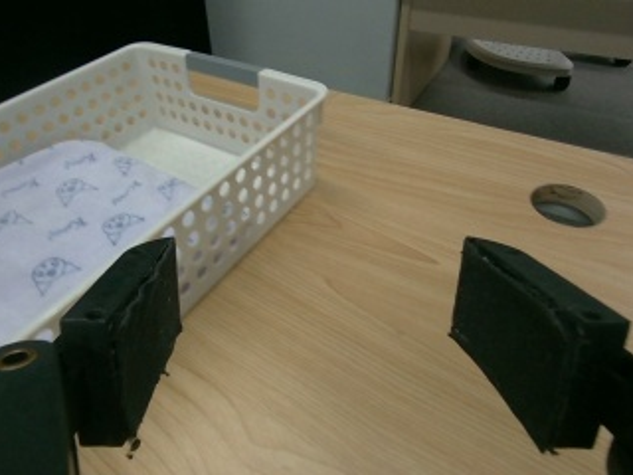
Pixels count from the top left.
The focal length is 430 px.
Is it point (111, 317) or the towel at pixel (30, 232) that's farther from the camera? towel at pixel (30, 232)
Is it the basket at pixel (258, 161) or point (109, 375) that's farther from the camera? basket at pixel (258, 161)
